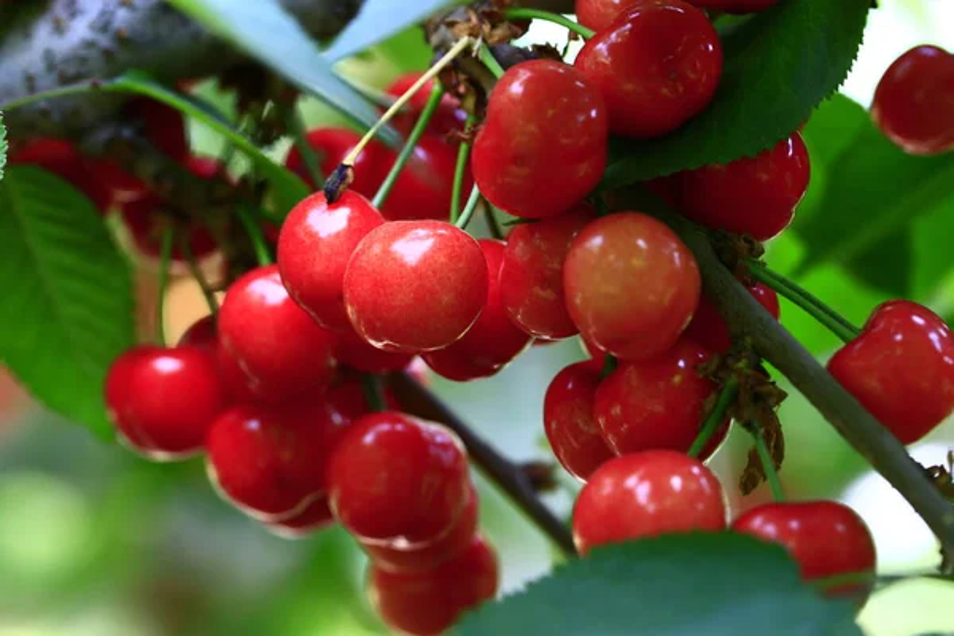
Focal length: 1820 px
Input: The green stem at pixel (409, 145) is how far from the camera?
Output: It's about 27.5 cm away.
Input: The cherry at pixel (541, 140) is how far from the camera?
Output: It's about 24.8 cm away.
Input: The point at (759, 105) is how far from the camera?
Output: It's about 26.4 cm away.
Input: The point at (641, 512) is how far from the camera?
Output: It's about 23.4 cm away.
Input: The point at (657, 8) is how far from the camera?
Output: It's about 26.0 cm away.
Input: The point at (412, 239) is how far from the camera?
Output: It's about 25.3 cm away.
